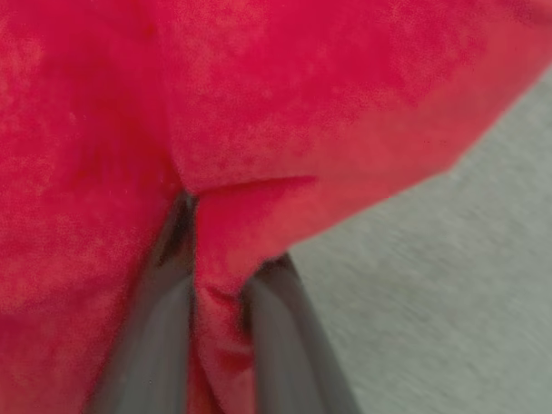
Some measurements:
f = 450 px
The real-world distance between the spot at pixel (376, 244) and the spot at pixel (409, 342) is approximately 4.4 centimeters.
The real-world distance between the spot at pixel (546, 217) and the spot at pixel (548, 315) is approximately 4.4 centimeters.
The real-world distance between the spot at pixel (530, 137) and the spot at pixel (429, 333) is approximately 8.4 centimeters.
From the lens, the spot at pixel (546, 217) is about 19.5 centimeters away.
How much farther the spot at pixel (521, 192) is than the spot at pixel (376, 244) from the camera: 2.7 centimeters.
Looking through the camera, the spot at pixel (548, 315) is about 20.6 centimeters away.
The estimated depth of the spot at pixel (409, 342) from the camera is 17.6 centimeters.
